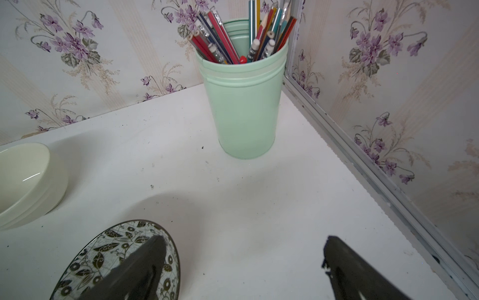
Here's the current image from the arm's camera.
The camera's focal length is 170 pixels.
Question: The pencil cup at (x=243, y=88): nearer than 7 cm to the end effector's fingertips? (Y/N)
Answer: N

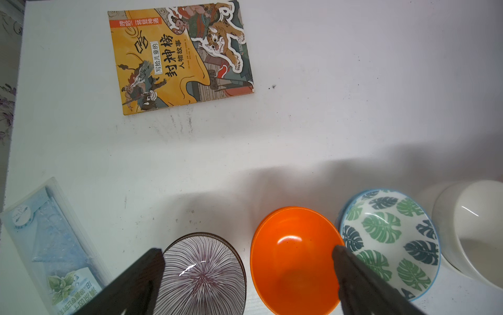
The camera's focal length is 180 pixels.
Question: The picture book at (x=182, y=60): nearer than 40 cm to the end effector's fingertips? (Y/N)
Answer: Y

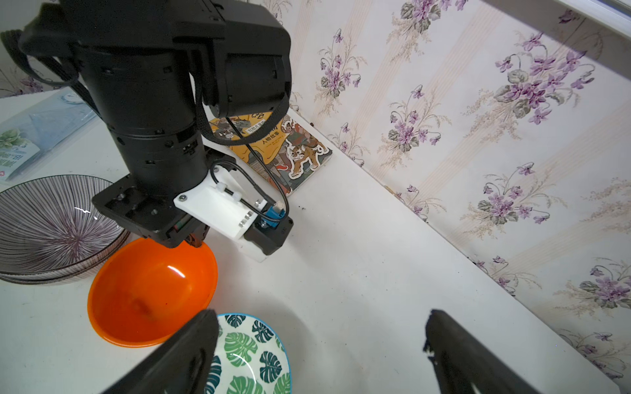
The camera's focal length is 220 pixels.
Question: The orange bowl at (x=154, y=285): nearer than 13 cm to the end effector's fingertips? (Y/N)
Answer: N

